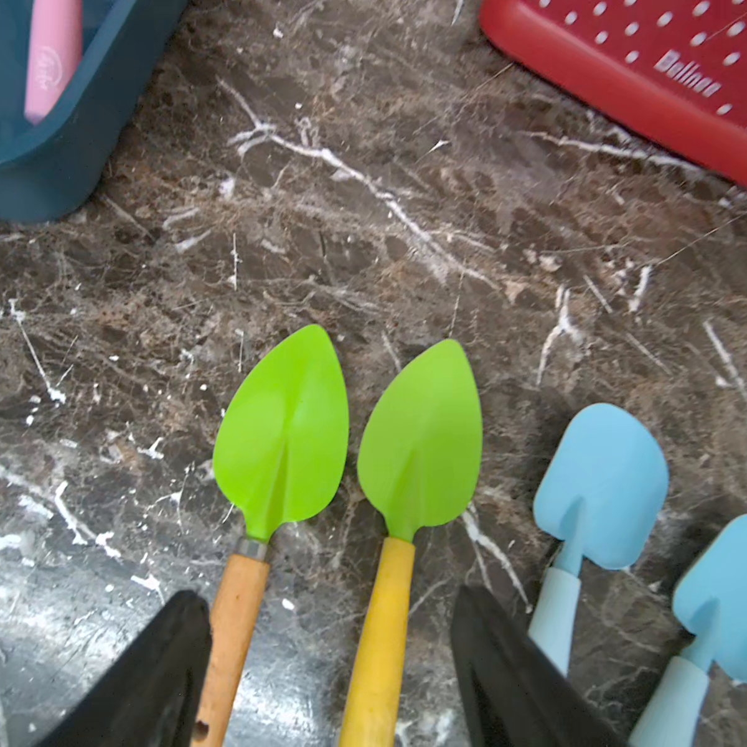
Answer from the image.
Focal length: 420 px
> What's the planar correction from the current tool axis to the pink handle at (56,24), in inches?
5.9 to the left and 5.7 up
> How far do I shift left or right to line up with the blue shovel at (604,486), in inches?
6.3 to the right
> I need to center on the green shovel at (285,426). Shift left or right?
left
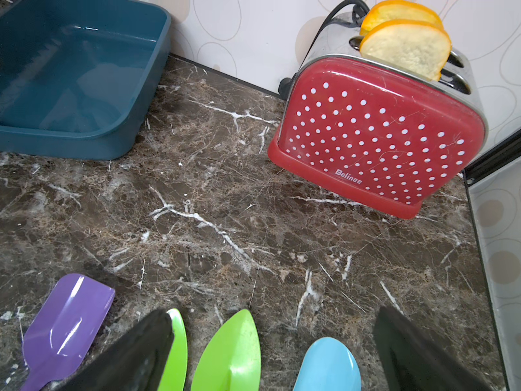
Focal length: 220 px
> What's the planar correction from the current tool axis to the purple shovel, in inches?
8.8 to the left and 5.3 down
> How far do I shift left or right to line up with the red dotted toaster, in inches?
5.2 to the right
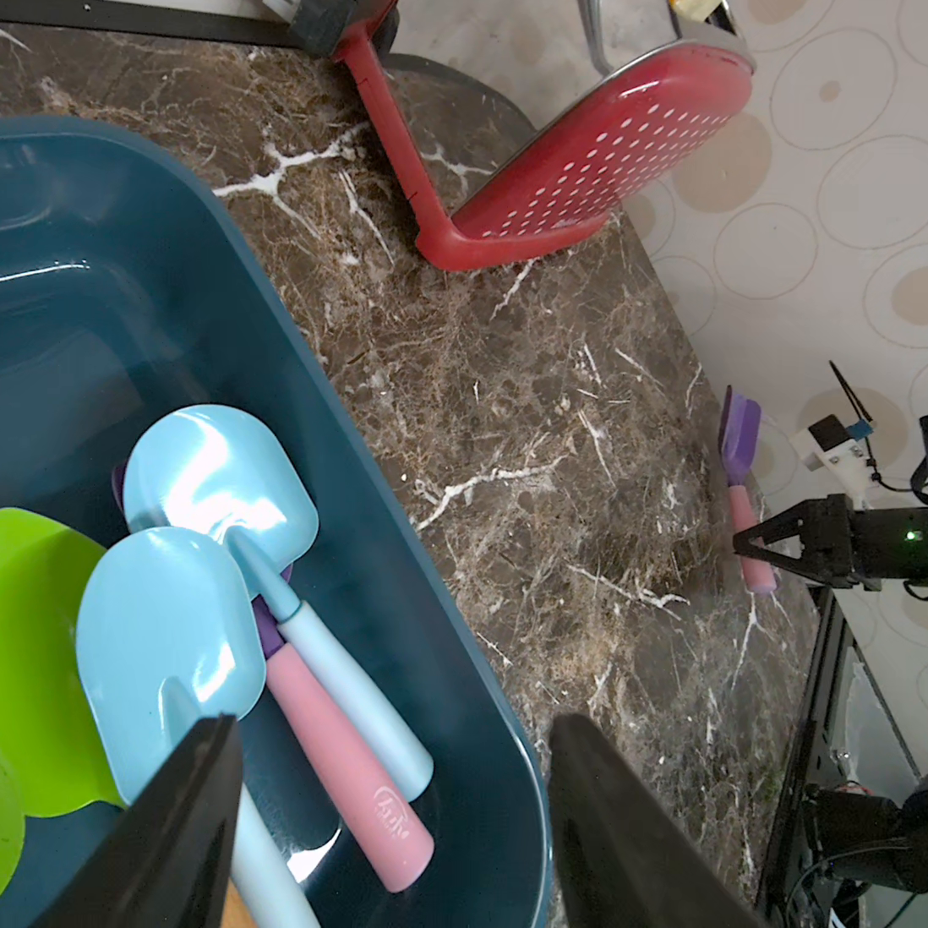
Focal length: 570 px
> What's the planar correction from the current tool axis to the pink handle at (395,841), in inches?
0.1 to the right and 6.5 down
